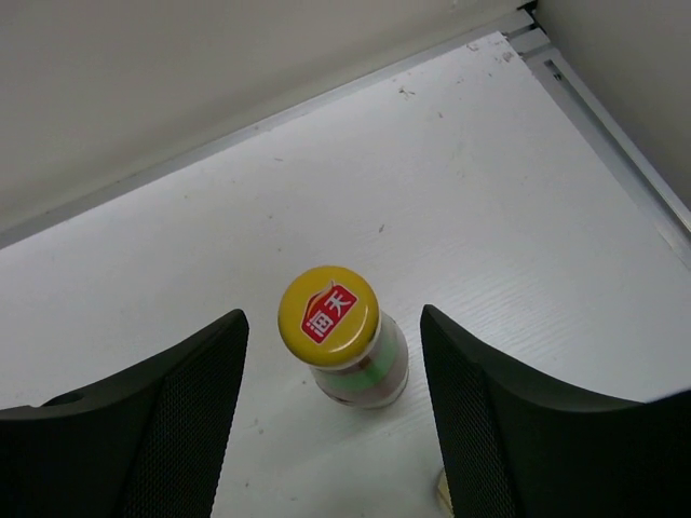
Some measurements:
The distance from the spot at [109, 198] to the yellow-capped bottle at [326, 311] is thirty-five centimetres.
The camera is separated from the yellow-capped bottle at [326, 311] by fourteen centimetres.
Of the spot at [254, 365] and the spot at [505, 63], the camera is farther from the spot at [505, 63].
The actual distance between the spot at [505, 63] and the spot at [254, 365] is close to thirty-five centimetres.
